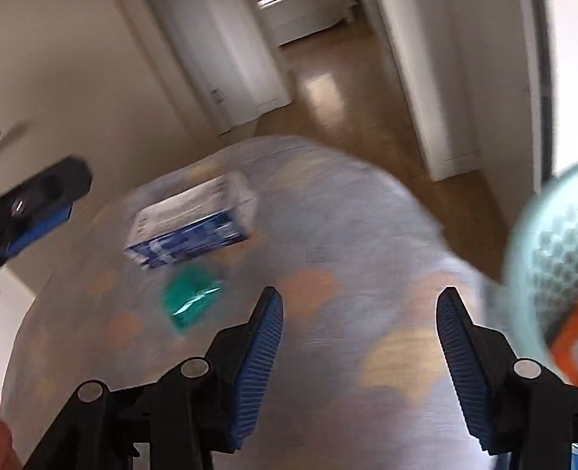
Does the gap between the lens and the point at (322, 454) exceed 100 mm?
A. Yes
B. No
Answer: A
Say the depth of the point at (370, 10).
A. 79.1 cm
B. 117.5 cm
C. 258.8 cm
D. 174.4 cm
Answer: C
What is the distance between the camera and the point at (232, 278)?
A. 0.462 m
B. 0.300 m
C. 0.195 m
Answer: B
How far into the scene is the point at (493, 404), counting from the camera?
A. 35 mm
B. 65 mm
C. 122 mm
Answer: B
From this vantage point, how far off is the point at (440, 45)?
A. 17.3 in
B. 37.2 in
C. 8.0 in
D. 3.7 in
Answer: B
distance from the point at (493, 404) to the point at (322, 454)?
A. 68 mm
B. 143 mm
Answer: B
